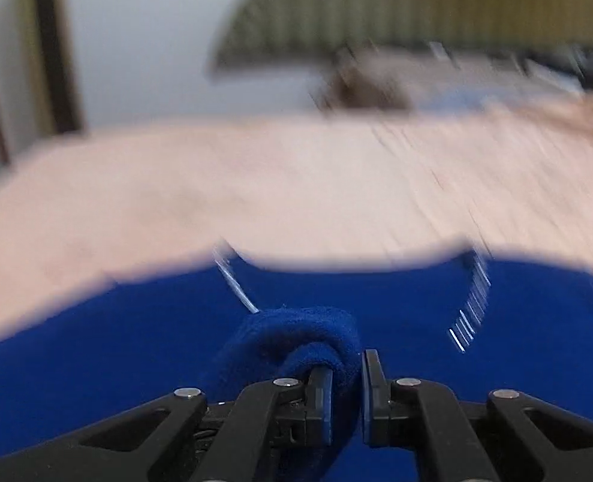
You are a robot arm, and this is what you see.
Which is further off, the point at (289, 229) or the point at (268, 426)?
The point at (289, 229)
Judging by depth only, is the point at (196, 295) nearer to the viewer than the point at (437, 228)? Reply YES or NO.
YES
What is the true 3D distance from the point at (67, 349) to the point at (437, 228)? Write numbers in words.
Two hundred seventy-seven millimetres
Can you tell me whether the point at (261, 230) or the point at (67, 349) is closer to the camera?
The point at (67, 349)
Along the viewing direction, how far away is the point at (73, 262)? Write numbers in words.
Three hundred thirty-one millimetres
